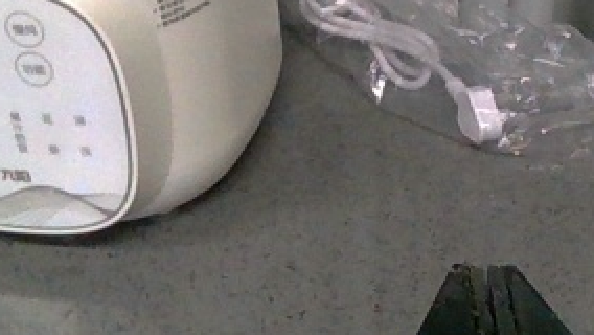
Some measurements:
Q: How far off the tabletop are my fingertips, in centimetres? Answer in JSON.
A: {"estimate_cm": 21.7}
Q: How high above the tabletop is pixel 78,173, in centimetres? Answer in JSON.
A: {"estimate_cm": 6.2}
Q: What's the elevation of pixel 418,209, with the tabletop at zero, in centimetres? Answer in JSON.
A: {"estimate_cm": 0.0}
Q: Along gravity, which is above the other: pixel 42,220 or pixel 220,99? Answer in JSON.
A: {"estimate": "pixel 220,99"}
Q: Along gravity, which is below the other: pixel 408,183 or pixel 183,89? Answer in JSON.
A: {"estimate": "pixel 408,183"}
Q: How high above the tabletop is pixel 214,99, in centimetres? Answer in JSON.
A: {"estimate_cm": 7.6}
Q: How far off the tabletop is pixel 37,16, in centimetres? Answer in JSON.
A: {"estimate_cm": 14.1}
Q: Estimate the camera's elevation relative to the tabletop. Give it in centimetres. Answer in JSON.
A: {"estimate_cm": 28.8}
